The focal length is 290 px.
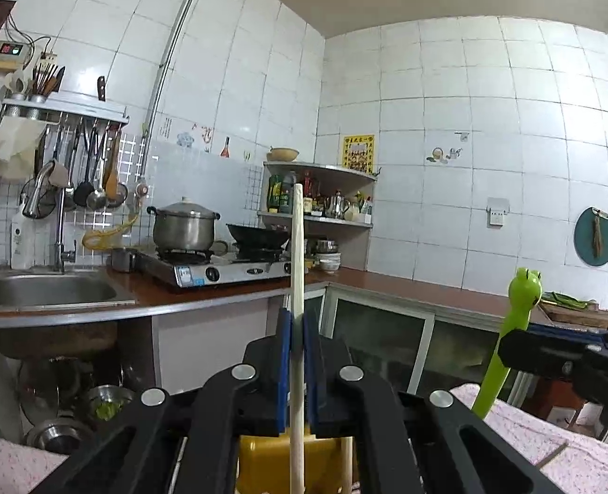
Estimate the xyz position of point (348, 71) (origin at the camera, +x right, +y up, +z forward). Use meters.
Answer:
(0.369, 1.429, 2.037)

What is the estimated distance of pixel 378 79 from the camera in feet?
6.192

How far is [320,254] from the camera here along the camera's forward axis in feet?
6.305

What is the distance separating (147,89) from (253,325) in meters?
1.209

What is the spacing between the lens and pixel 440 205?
5.463 feet

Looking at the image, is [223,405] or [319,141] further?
[319,141]

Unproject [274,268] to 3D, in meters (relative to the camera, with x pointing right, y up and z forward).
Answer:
(-0.126, -0.093, 1.234)

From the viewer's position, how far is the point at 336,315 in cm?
144.2

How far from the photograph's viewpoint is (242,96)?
1.575m

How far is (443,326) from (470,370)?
26.2 centimetres

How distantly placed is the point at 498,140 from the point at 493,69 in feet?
1.776

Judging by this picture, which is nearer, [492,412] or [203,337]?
[492,412]

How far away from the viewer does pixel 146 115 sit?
1.124 m

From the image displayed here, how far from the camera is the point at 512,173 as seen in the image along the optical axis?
1375 mm

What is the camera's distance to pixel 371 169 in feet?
6.366

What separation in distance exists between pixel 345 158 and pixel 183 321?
164.5 centimetres

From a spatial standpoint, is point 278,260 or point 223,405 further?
point 278,260
